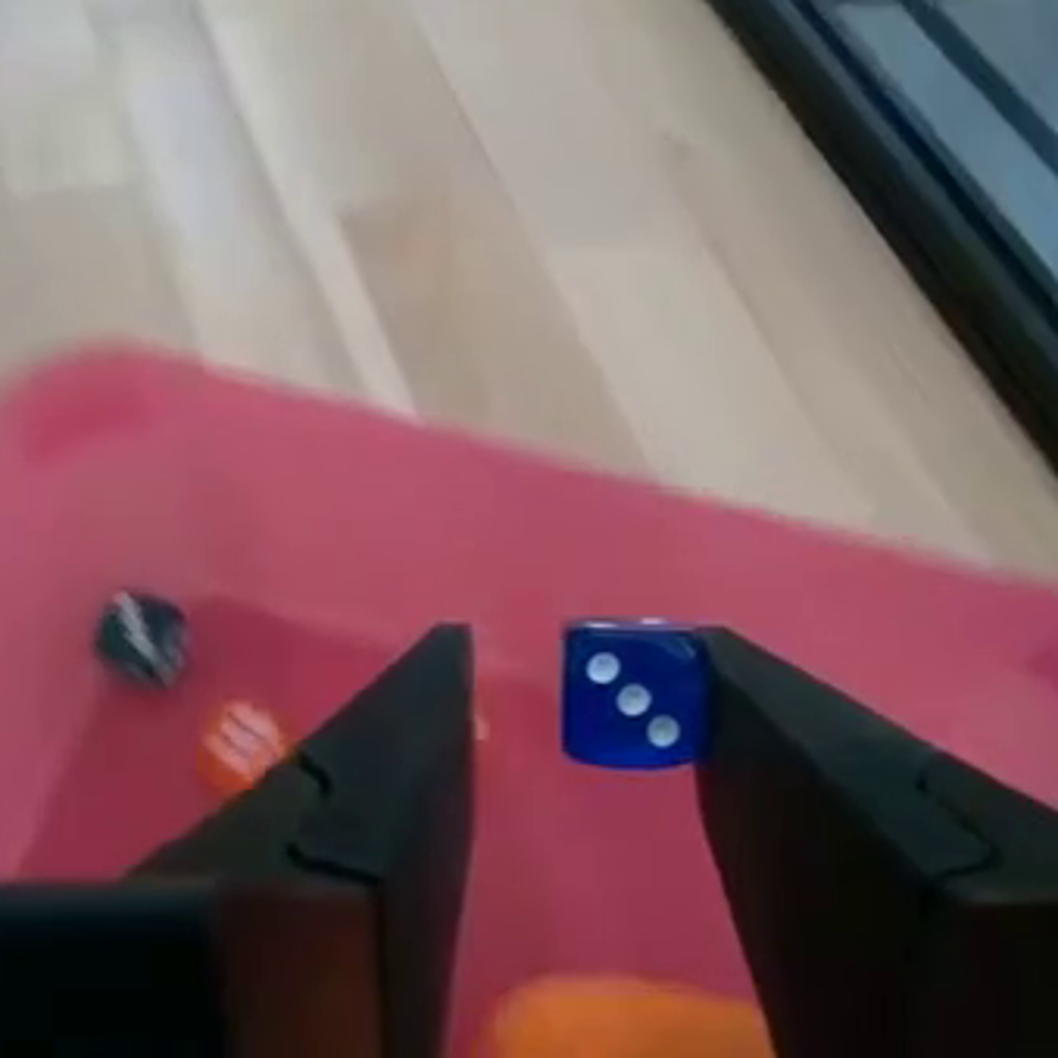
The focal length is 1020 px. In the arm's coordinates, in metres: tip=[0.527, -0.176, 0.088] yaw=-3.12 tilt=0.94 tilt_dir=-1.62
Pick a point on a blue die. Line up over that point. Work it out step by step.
Blue die: at (631, 700)
Spot straight below the gripper: (596, 676)
Gap right in the image ≈ 0.002 m
Gap up in the image ≈ -0.006 m
Image right, in the arm's axes = (cos(yaw), sin(yaw)) = (cos(-3.12), sin(-3.12)) = (-1.000, -0.022)
Image up, in the arm's axes = (-sin(yaw), cos(yaw)) = (0.022, -1.000)
Move = gap right * image right + gap up * image up = 0.002 * (-1.000, -0.022) + (-0.006) * (0.022, -1.000) = (-0.002, 0.006) m
New position = tip + move = (0.527, -0.176) + (-0.002, 0.006) = (0.525, -0.170) m
Distance to move = sqrt((-0.002)^2 + 0.006^2) = 0.006 m
Lined up before the move (within 0.02 m)? 0.006 < 0.02, so yes
